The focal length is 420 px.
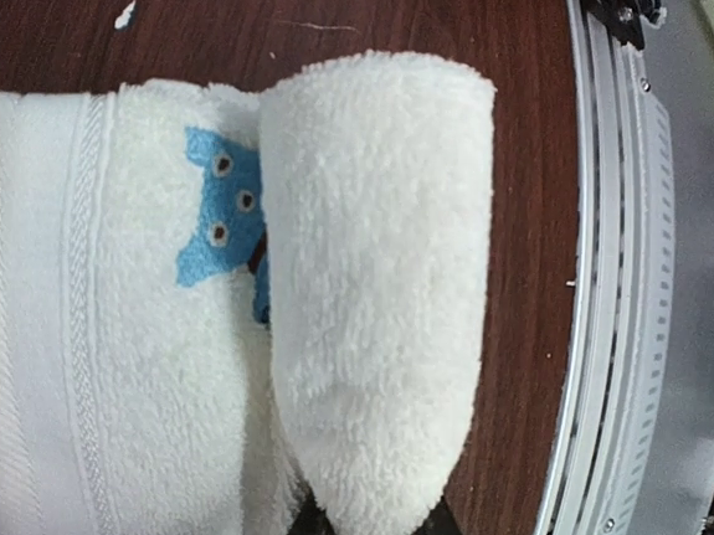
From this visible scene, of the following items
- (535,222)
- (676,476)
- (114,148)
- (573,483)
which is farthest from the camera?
(676,476)

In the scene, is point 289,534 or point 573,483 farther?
point 573,483

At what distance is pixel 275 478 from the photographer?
82mm

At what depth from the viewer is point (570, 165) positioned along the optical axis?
0.542ft

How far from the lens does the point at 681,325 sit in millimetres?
240

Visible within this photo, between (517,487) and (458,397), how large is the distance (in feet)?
0.374

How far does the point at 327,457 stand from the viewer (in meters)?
0.070

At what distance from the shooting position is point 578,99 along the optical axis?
0.171 m

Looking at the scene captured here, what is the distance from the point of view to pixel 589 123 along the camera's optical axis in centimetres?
17.5

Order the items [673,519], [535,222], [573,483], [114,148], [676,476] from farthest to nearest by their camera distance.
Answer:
[673,519], [676,476], [573,483], [535,222], [114,148]

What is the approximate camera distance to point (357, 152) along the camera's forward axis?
66 millimetres

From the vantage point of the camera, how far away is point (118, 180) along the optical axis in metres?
0.065

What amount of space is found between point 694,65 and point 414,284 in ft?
1.530

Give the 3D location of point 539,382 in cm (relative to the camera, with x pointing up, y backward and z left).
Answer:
(-4.7, -15.4, -7.4)

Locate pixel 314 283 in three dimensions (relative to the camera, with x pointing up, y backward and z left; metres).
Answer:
(-0.003, -0.070, 0.007)

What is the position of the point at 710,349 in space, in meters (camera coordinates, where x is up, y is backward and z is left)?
(-0.077, -0.300, -0.345)

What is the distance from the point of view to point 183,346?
72 mm

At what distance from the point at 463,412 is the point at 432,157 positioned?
47mm

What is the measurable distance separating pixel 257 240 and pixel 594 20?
235mm

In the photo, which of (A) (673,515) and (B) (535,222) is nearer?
(B) (535,222)

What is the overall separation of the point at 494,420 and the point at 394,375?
0.092 m

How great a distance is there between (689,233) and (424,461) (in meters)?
0.308

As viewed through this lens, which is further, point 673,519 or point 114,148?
point 673,519
